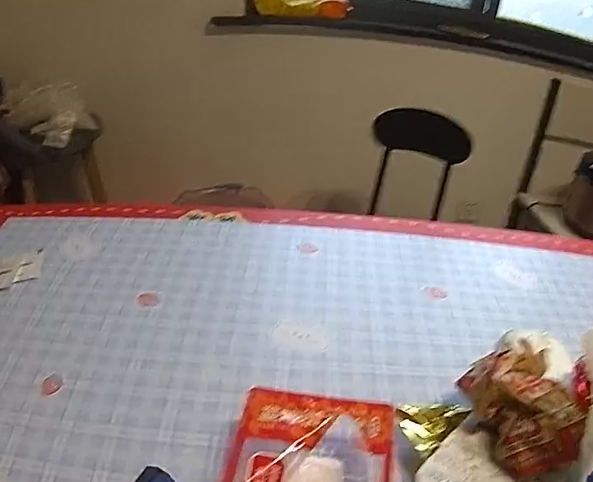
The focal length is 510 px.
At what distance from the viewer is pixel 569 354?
0.524 meters

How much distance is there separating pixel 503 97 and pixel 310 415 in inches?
53.83

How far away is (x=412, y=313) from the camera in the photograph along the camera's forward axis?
0.575 m

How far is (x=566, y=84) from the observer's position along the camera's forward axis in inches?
56.30

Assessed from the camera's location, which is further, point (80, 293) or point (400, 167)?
point (400, 167)

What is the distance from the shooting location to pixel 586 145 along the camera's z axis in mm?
1548

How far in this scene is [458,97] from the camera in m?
1.444

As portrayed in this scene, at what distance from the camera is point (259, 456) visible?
0.357m

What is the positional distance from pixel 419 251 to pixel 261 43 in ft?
2.870

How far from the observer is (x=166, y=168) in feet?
4.795

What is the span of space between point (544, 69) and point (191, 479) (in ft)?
5.005

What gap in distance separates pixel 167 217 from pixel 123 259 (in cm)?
11.7

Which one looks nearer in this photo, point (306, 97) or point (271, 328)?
point (271, 328)

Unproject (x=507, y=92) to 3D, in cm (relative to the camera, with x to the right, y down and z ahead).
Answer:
(63.0, -48.7, 144.1)

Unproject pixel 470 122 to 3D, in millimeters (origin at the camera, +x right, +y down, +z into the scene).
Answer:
(524, -384, 1491)

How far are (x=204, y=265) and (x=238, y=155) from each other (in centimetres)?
87.8

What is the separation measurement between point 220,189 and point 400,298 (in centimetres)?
101.3

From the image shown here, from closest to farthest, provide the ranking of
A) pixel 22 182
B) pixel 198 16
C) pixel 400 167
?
1. pixel 22 182
2. pixel 198 16
3. pixel 400 167

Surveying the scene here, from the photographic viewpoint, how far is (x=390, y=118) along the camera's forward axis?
118.3 cm

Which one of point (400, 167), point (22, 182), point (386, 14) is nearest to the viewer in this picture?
point (22, 182)

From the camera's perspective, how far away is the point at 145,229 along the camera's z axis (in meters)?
0.708

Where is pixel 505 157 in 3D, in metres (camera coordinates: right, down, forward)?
(0.676, -0.297, 1.566)

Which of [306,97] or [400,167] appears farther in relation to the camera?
[400,167]
